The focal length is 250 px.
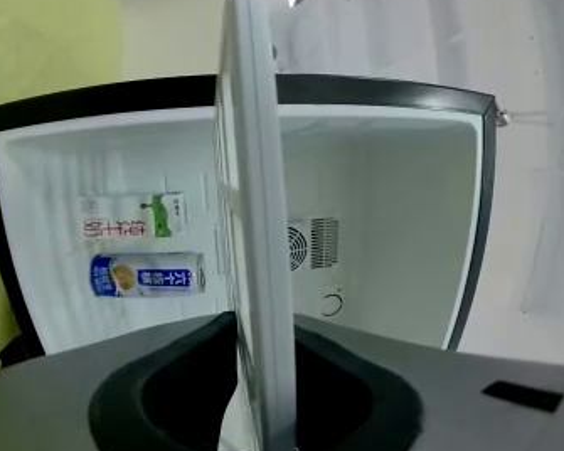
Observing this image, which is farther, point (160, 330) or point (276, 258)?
point (160, 330)

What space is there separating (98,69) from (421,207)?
0.538m

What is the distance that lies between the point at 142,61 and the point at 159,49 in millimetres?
44

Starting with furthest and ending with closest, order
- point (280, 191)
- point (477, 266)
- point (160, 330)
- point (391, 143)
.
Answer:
point (391, 143) > point (477, 266) > point (160, 330) > point (280, 191)

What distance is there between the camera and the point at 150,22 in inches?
15.32

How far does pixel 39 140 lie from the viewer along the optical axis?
130mm

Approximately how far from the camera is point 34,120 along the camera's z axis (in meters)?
0.114

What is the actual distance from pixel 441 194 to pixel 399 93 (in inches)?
5.30

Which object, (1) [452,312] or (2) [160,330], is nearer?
(2) [160,330]

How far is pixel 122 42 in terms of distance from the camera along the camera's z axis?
0.381m

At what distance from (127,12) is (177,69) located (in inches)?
7.41

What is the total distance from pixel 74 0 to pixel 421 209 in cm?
56.2

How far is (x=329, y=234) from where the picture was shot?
424 mm

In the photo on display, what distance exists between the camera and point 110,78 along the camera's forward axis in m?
0.356

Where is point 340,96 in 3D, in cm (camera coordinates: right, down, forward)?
(4.3, -8.8, 16.1)

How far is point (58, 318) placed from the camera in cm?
19.2

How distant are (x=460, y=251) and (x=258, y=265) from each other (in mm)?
258

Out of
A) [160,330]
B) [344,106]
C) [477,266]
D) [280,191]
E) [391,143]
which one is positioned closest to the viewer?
[280,191]

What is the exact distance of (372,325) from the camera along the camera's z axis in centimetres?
40.7

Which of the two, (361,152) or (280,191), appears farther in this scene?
(361,152)

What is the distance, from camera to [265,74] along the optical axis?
0.056 metres

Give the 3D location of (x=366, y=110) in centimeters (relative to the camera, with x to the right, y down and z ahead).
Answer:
(6.3, -8.2, 16.9)

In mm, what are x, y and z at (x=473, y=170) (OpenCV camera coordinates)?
(183, -46, 211)
